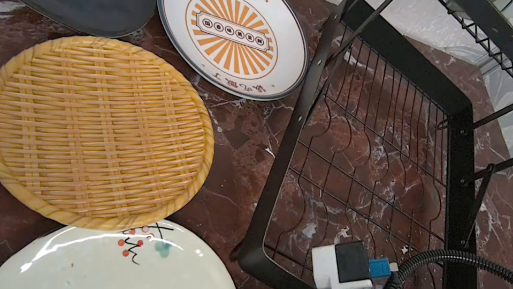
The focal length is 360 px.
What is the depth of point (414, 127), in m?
0.62
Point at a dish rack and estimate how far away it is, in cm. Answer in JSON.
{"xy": [374, 173], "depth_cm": 51.9}
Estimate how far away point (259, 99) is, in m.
0.42
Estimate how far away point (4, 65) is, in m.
0.29
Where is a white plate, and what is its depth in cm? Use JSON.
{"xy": [231, 26], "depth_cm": 46.0}
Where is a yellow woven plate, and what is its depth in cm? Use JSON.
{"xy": [96, 125], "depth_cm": 32.0}
